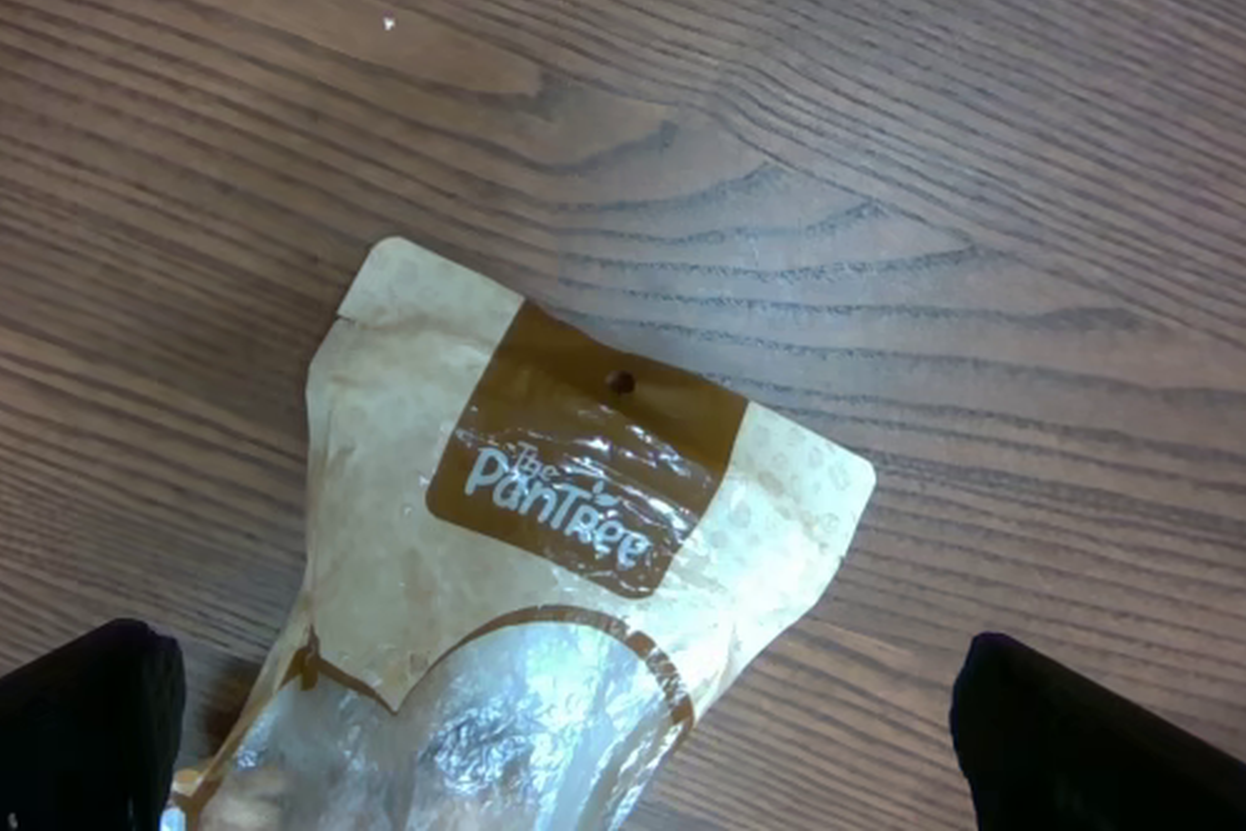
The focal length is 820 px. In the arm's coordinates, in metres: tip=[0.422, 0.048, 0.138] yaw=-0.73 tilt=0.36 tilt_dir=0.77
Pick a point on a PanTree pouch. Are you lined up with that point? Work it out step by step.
PanTree pouch: pixel (584, 521)
Where the gripper would land: (546, 466)
Gap right in the picture ≈ 0.010 m
Gap up in the picture ≈ -0.016 m
Picture right, in the arm's axes = (cos(yaw), sin(yaw)) = (cos(-0.73), sin(-0.73)) = (0.745, -0.667)
Picture up, in the arm's axes = (-sin(yaw), cos(yaw)) = (0.667, 0.745)
Move = gap right * picture right + gap up * picture up = 0.010 * (0.745, -0.667) + (-0.016) * (0.667, 0.745) = (-0.003, -0.019) m
Target = tip + move = (0.422, 0.048) + (-0.003, -0.019) = (0.419, 0.029) m
Length of the move = sqrt((-0.003)^2 + (-0.019)^2) = 0.019 m
Lined up (within 0.02 m)? 0.019 < 0.02, so yes
